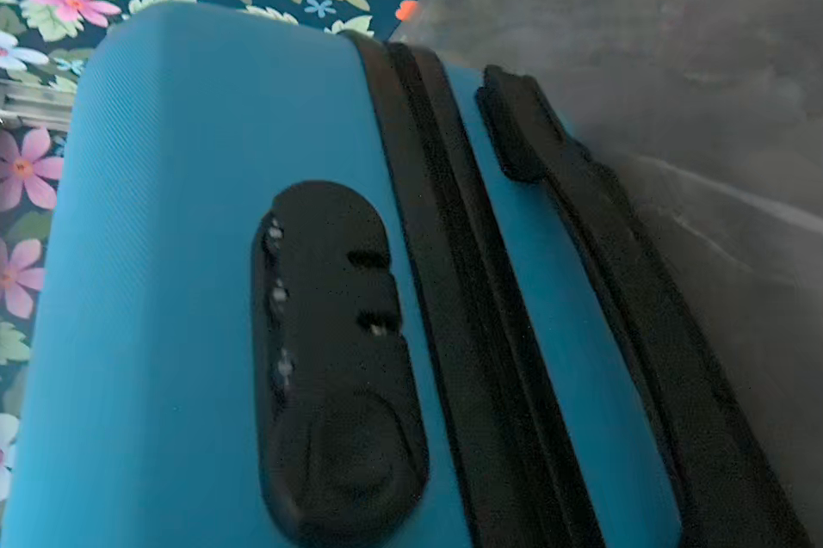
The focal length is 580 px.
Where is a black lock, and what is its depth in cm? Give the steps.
Pixel: (333, 372)
Opposite edges: (255, 375), (411, 363)
Size in the image = √((411 - 255)² + (375 - 363)²) = 156 px
Actual size ≈ 3.1 cm
Depth = focal length · actual size / size in the image = 580 · 3.1 / 156 = 11.5 cm
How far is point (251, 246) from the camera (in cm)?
13.1
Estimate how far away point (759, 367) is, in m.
0.196
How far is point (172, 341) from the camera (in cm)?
11.3
